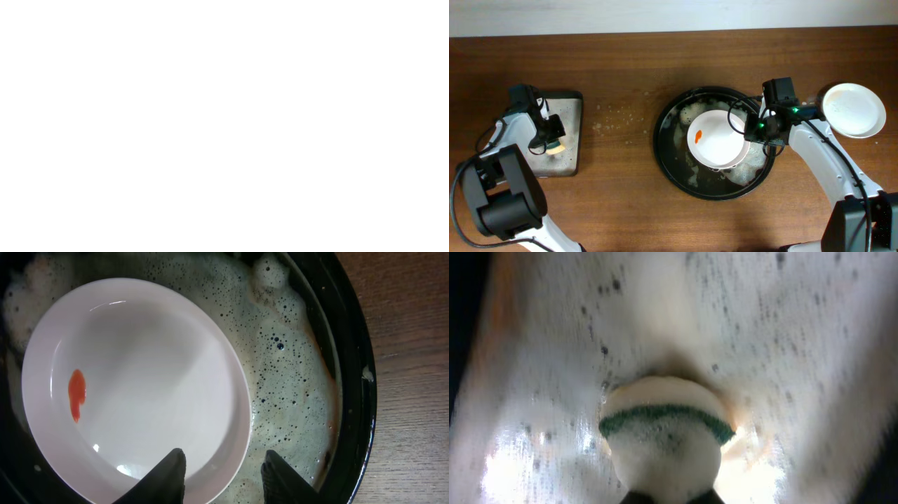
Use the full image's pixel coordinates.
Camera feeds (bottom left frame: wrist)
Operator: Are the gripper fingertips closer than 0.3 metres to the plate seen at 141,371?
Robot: yes
